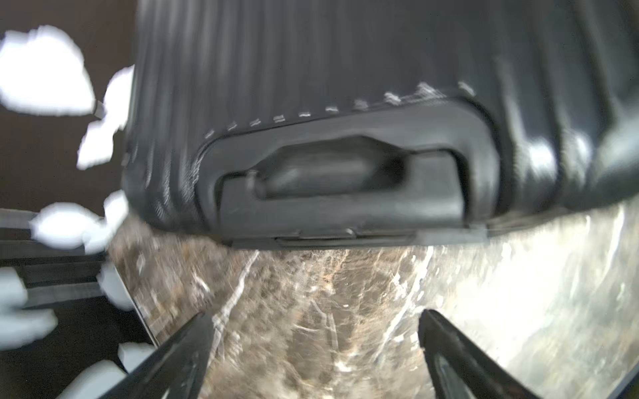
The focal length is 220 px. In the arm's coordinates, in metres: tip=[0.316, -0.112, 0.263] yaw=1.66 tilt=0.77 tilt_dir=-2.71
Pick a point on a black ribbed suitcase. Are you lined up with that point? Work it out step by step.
Black ribbed suitcase: pixel (327, 123)
Going straight down, the gripper lands at: (369, 275)
Error right in the picture ≈ 0.000 m
Error up in the picture ≈ 0.102 m
Picture right, in the arm's axes = (cos(yaw), sin(yaw)) = (cos(1.66), sin(1.66)) = (-0.089, 0.996)
Picture up, in the arm's axes = (-sin(yaw), cos(yaw)) = (-0.996, -0.089)
Move = error right × picture right + error up × picture up = 0.000 × (-0.089, 0.996) + 0.102 × (-0.996, -0.089) = (-0.102, -0.009) m
Target = tip + move = (0.316, -0.112) + (-0.102, -0.009) = (0.214, -0.121) m
Distance to move = √((-0.102)² + (-0.009)²) = 0.102 m
Lined up (within 0.02 m)? 0.102 ≥ 0.02, so no
